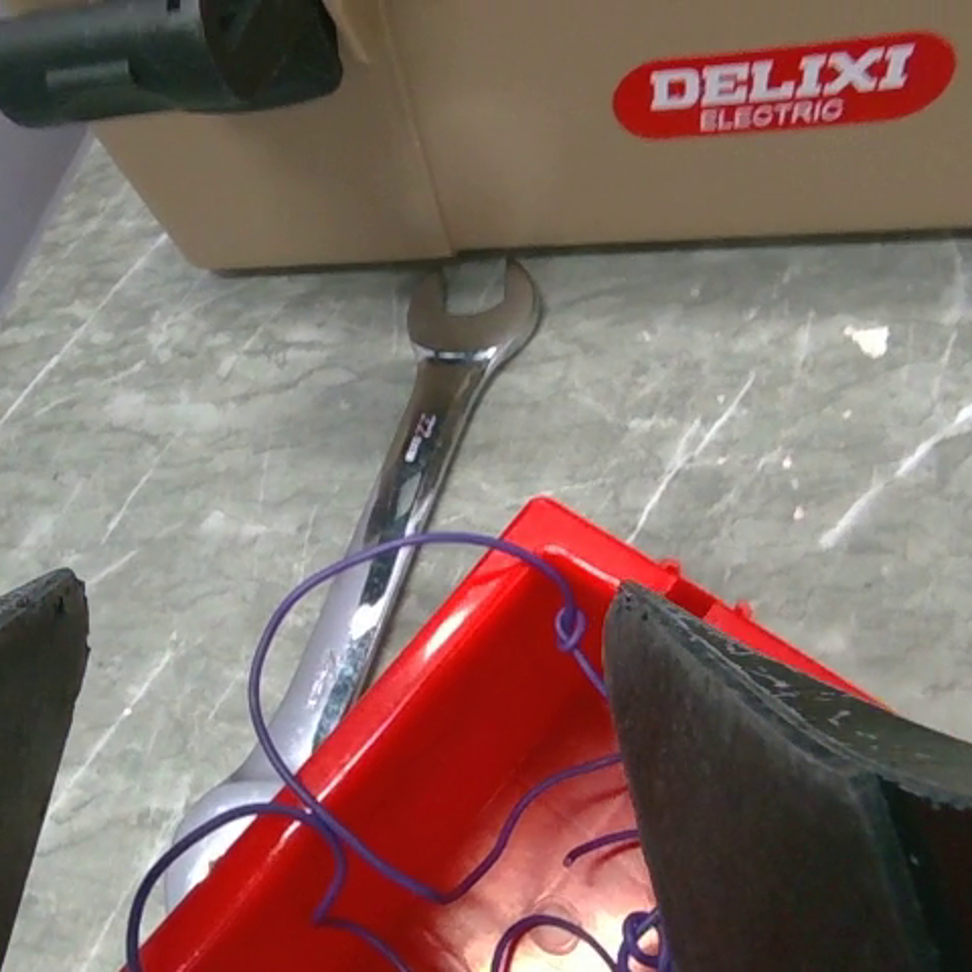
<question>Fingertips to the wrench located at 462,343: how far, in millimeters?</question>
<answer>154 mm</answer>
